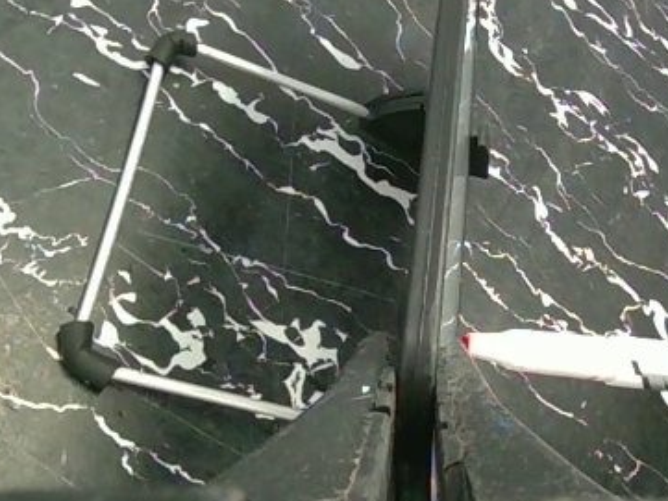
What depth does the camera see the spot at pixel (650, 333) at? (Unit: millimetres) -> Roughly 448 millimetres.
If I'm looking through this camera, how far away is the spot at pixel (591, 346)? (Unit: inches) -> The spot at pixel (591, 346) sits about 5.9 inches away.
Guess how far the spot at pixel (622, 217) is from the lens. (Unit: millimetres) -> Approximately 481 millimetres.
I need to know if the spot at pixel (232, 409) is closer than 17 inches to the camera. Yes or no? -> Yes.
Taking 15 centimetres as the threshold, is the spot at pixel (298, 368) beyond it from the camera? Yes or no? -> Yes.
